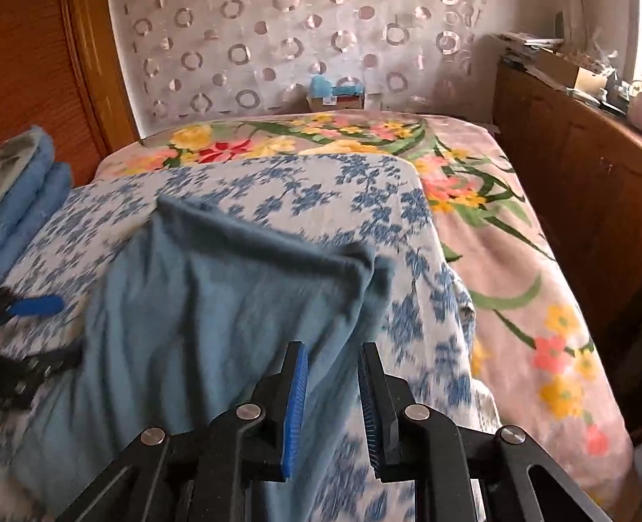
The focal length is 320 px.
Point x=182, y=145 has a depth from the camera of 108.3 centimetres.
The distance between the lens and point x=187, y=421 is 13.8 centimetres.
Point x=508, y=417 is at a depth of 34.5 centimetres.
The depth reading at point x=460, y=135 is 109.0 centimetres.
